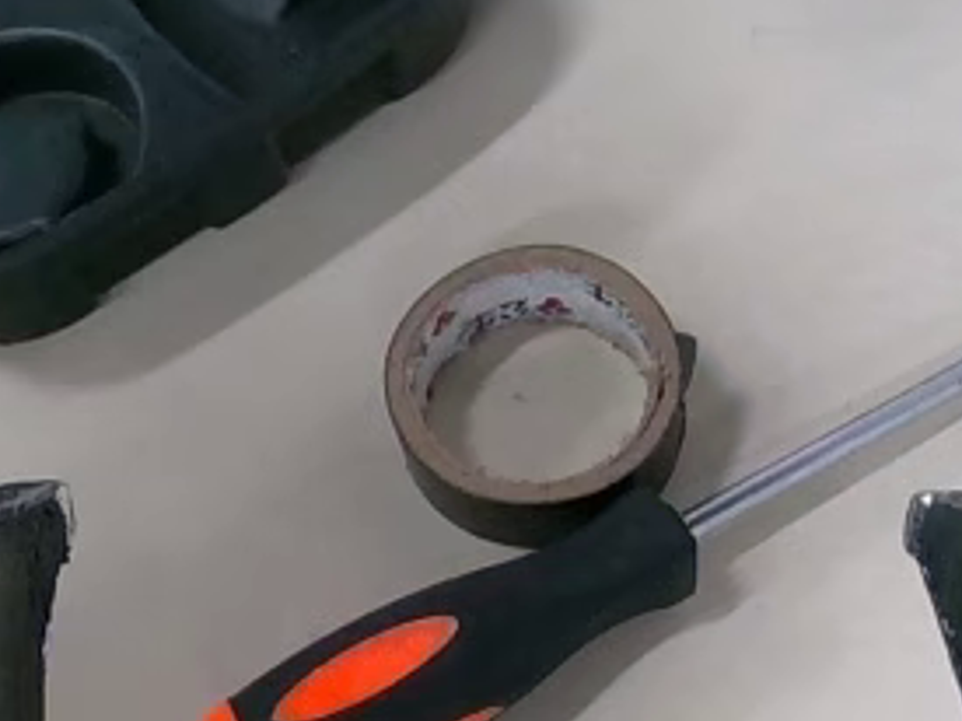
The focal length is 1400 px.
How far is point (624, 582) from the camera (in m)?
0.211
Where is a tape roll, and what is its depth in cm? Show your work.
Pixel: (533, 285)
Opposite edges: (406, 452), (670, 324)
Size in the image = sqrt((670 - 406)**2 + (452 - 324)**2) = 293 px
Real size ~ 4.8 cm
Depth = focal length * real size / size in the image = 1400 * 4.8 / 293 = 22.9 cm
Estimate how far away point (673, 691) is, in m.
0.219
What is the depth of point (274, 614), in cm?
23.8
